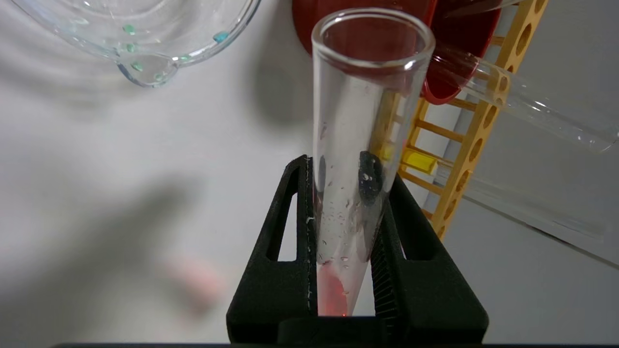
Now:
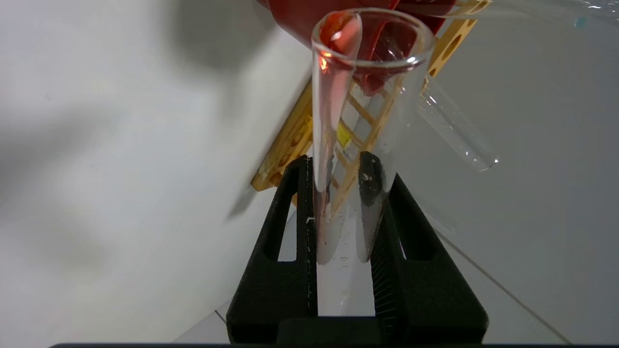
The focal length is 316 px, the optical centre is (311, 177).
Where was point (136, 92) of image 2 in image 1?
[234, 157]
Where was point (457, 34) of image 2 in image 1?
[525, 24]
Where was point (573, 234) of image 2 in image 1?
out of view
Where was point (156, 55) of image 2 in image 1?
[245, 124]
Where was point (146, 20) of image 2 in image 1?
[233, 97]
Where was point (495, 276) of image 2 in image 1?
out of view
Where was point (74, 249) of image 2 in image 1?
[206, 307]
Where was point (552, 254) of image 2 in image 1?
out of view
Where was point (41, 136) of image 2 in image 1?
[173, 206]
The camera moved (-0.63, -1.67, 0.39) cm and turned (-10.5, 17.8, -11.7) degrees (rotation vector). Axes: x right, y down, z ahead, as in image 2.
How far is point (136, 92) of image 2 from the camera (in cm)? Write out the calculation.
Match in image 1: (234, 157)
Lens distortion: small
Without the rotation = (234, 157) rotated by (10.5, -17.8, 11.7) degrees = (126, 61)
Parallax in y = 61 - 92 = -31 px
Pixels from centre = 61 - 177 = -116 px
Depth = (focal length · move down - pixels from centre · move ahead) / parallax = (316 · (-1.67) - (-116) · 0.39) / (-31) = (-527.72 - (-45.24)) / (-31) = -482.48 / (-31) = 15.6 cm
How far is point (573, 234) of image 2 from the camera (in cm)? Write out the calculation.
Match in image 1: out of view, so can't triangulate
Depth ≈ 40.1 cm
